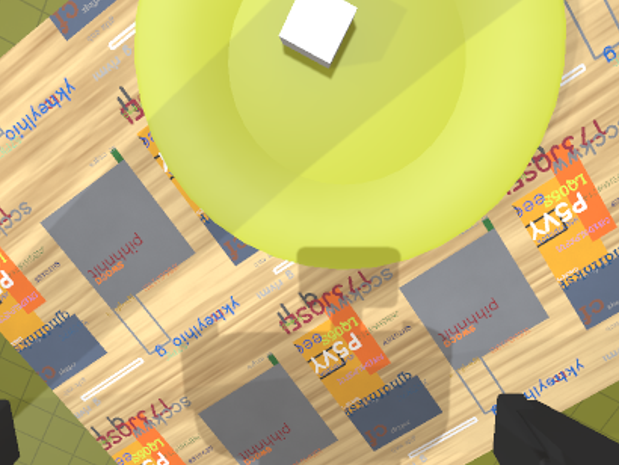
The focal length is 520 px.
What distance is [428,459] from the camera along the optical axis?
38.7cm

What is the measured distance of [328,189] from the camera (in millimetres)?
339

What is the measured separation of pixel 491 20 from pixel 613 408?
285 mm

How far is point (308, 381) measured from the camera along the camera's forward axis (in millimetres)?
374

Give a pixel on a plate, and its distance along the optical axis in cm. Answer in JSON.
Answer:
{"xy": [393, 88], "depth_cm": 32.6}

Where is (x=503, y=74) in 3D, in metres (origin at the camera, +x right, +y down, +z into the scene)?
(0.116, -0.094, 0.317)

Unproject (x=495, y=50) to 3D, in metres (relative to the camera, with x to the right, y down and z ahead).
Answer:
(0.111, -0.108, 0.316)

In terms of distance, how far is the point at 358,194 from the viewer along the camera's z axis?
33.9cm

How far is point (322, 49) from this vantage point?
29.2 cm

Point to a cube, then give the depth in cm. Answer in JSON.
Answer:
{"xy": [317, 23], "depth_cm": 28.9}

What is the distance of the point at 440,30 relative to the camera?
0.319 metres

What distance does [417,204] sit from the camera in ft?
1.097

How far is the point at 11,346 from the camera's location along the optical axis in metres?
0.372
